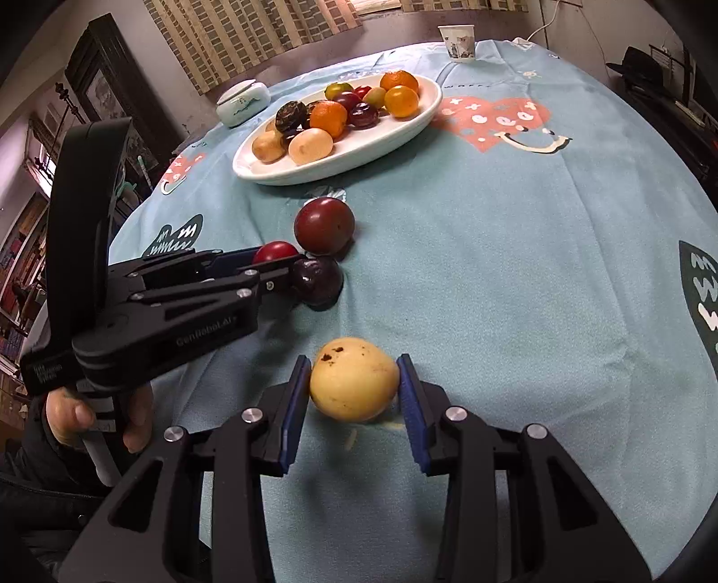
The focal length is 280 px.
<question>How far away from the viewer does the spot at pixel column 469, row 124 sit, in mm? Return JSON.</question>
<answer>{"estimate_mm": 225}</answer>
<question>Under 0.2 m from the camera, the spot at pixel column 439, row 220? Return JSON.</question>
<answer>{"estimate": true}</answer>
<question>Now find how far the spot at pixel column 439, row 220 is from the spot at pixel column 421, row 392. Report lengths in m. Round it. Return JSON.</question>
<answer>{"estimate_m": 0.12}</answer>
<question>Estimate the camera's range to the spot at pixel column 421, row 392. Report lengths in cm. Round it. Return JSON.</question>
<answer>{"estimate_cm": 9}</answer>
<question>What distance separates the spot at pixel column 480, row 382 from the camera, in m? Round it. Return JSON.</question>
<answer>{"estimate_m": 0.11}</answer>
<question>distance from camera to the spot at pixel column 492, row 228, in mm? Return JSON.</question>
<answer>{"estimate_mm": 156}</answer>
